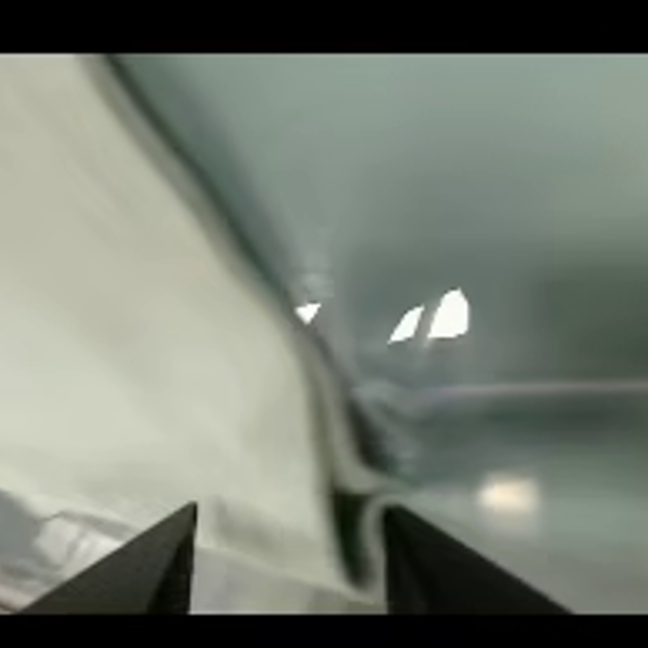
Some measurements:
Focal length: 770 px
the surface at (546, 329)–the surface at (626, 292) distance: 1.5 centimetres.
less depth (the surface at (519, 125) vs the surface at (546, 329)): The surface at (519, 125).
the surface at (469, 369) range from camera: 14.6 centimetres.
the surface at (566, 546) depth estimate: 17.0 centimetres.
